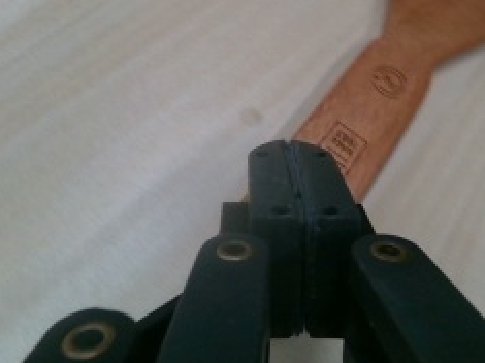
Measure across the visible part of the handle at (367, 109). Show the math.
Real size ≈ 2.4 cm
Edges: (336, 84), (399, 135)
Size in the image = √((399 − 336)² + (135 − 84)²) = 81 px
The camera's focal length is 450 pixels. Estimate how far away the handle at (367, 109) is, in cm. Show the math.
Distance from the camera = focal length × real size / size in the image = 450 × 2.4 / 81 = 13.3 cm
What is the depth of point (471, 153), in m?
0.143
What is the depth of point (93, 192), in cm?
11.5
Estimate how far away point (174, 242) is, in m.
0.113
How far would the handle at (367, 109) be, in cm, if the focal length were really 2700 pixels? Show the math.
Distance from the camera = focal length × real size / size in the image = 2700 × 2.4 / 81 = 80.0 cm
